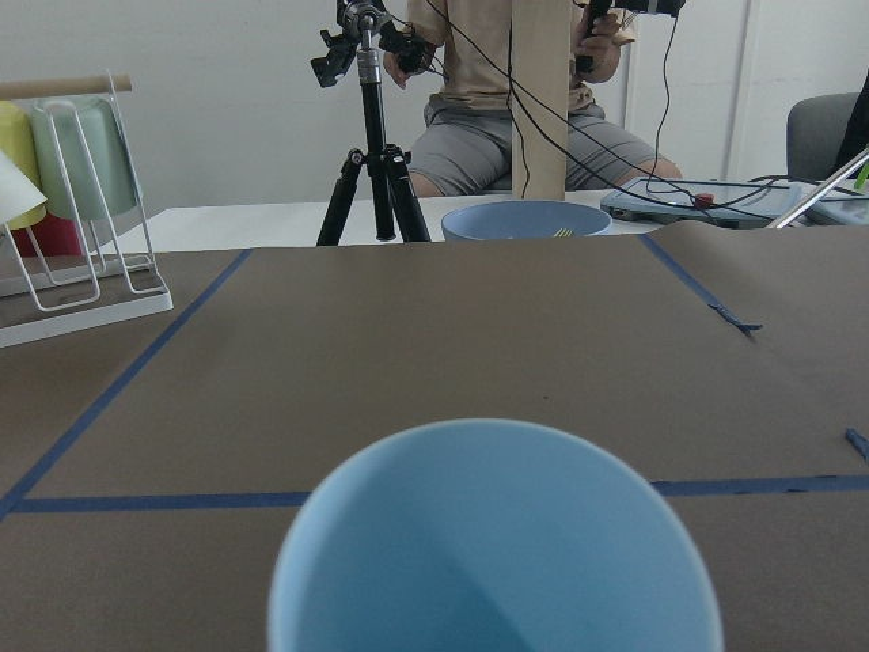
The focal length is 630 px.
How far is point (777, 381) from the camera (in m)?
0.365
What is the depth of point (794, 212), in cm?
92.1
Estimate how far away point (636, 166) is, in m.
1.357
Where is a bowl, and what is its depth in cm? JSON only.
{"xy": [520, 218], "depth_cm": 82.1}
